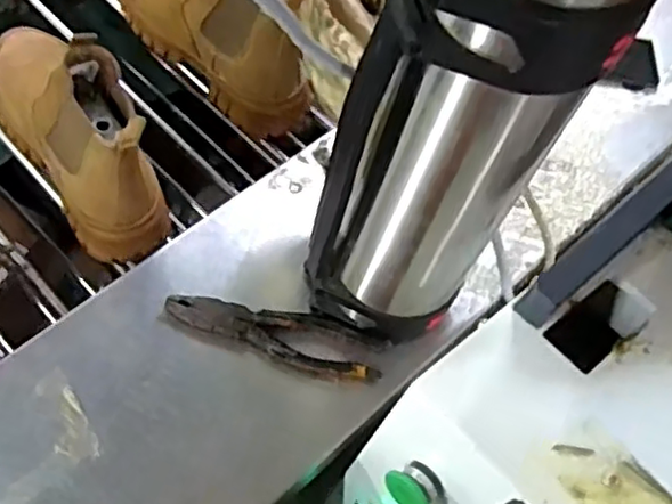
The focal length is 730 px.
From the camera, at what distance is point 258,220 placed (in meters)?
0.705

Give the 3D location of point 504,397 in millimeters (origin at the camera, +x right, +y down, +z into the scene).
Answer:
(103, 95, 478)

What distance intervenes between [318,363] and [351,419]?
5.5 cm

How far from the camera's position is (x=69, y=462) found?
53.9 centimetres

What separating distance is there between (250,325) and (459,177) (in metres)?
0.224

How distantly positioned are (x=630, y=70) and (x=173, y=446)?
683mm

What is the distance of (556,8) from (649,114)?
54.4cm

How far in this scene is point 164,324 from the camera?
24.32 inches

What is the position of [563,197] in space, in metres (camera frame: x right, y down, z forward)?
(0.220, -0.049, 0.791)

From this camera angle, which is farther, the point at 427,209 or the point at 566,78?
the point at 427,209

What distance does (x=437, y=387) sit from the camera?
0.480m

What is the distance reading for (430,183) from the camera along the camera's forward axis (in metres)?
0.515

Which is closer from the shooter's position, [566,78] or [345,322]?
[566,78]

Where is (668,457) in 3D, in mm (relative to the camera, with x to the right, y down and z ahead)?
(202, 131, 481)

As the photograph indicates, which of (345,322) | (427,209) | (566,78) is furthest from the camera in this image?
(345,322)

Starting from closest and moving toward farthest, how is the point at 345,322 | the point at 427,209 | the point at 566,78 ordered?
the point at 566,78 < the point at 427,209 < the point at 345,322

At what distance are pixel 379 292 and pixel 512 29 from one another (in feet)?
0.882

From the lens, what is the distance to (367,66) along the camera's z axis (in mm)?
452

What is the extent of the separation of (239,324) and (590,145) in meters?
0.449

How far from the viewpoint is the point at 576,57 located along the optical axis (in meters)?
0.405

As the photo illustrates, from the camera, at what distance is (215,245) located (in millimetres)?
681

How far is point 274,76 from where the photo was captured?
2.478 feet
